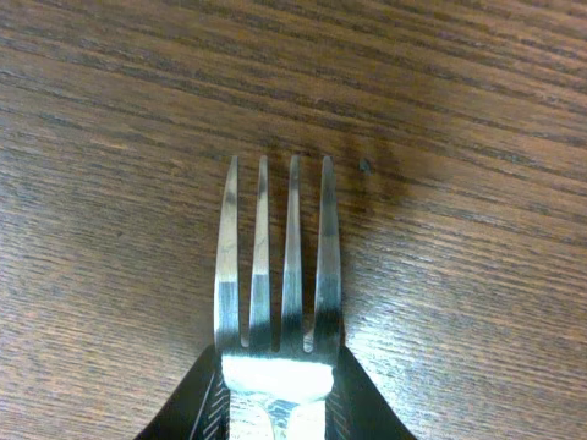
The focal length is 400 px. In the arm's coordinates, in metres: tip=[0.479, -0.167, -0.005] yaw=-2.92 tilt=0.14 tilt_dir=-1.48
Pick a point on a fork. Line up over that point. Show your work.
Fork: pixel (281, 380)
Spot straight below the gripper: (273, 364)
Offset right in the image ≈ 0.002 m
Offset up in the image ≈ 0.000 m
Image right, in the arm's axes = (cos(yaw), sin(yaw)) = (cos(-2.92), sin(-2.92)) = (-0.976, -0.220)
Image up, in the arm's axes = (-sin(yaw), cos(yaw)) = (0.220, -0.976)
Move = offset right × image right + offset up × image up = 0.002 × (-0.976, -0.220) + 0.000 × (0.220, -0.976) = (-0.002, 0.000) m
New position = tip + move = (0.479, -0.167) + (-0.002, 0.000) = (0.477, -0.167) m
Length of the move = √((-0.002)² + 0.000²) = 0.002 m
Lined up already (within 0.02 m)? 0.002 < 0.02, so yes
